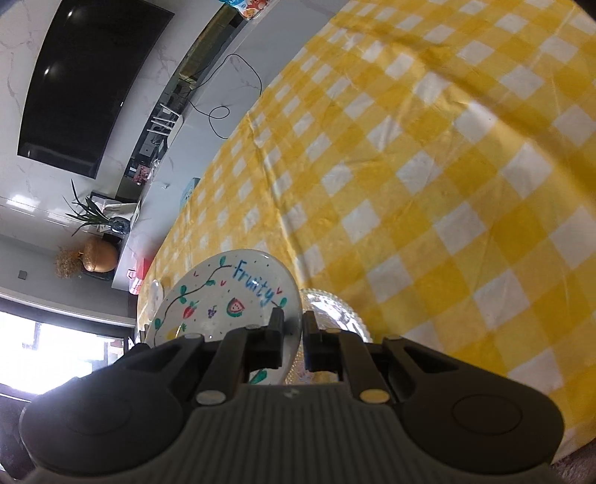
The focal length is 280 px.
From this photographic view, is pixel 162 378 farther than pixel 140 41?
No

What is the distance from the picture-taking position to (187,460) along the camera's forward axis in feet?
0.117

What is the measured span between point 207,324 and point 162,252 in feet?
1.732

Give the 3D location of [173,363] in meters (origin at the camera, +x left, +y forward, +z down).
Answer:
(0.034, 0.070, 0.032)

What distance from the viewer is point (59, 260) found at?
5.854 ft

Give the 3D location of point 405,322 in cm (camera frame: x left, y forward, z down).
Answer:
(-7.7, 17.6, 4.9)

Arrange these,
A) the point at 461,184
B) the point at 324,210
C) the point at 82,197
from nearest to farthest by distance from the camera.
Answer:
the point at 461,184 < the point at 324,210 < the point at 82,197

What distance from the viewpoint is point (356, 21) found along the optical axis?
11.52 inches

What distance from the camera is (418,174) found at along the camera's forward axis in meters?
0.194

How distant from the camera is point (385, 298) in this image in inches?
7.60

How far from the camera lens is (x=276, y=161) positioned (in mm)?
343

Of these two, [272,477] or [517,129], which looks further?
[517,129]

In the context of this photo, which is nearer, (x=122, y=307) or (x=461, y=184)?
(x=461, y=184)

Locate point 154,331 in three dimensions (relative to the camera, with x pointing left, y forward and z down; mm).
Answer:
(106, 188, 61)

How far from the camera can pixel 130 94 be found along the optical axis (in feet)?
4.172

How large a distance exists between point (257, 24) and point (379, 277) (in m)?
1.398

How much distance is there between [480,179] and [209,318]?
208 millimetres

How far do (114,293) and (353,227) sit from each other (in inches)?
109.78

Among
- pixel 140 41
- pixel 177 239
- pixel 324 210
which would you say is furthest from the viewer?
pixel 140 41

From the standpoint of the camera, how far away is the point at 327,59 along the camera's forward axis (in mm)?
318

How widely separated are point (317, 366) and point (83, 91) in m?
1.809

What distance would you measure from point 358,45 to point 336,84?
0.228ft

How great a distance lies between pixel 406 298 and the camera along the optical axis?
18.1cm
